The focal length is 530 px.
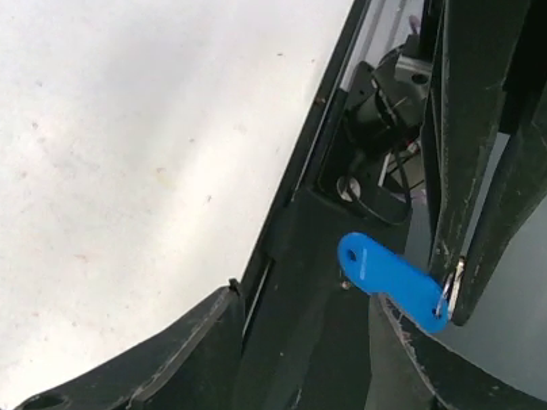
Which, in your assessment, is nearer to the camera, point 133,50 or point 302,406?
point 302,406

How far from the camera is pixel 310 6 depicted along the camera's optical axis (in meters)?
0.648

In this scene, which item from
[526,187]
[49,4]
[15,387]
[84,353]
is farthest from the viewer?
[49,4]

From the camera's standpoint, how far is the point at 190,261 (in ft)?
1.515

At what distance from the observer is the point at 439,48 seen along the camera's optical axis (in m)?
0.170

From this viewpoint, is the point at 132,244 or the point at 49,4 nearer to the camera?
the point at 132,244

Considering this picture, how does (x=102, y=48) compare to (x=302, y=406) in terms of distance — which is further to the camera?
(x=102, y=48)

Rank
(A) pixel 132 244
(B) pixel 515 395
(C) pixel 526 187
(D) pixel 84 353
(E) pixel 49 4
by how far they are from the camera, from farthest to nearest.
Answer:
(E) pixel 49 4, (A) pixel 132 244, (D) pixel 84 353, (C) pixel 526 187, (B) pixel 515 395

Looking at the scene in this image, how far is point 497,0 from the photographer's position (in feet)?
0.426

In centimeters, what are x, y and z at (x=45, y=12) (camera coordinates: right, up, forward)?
(-19.4, 16.4, 48.3)

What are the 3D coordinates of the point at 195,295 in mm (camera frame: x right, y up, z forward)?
(-65, -77, 453)

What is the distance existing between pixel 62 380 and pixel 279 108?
331 millimetres

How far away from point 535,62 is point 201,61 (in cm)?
43.4

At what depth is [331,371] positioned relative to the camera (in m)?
0.487

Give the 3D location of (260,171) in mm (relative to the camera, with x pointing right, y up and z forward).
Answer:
(-11, 32, 529)

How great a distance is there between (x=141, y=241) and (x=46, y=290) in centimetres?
8.1

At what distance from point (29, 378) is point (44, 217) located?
11.9 cm

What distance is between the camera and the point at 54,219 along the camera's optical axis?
423 mm

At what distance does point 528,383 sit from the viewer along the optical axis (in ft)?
1.986

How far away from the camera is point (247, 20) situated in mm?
592

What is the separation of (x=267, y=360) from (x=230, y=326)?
34.4 centimetres

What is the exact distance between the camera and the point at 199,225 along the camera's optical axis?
478 mm

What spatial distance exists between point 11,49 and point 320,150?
29.3 centimetres
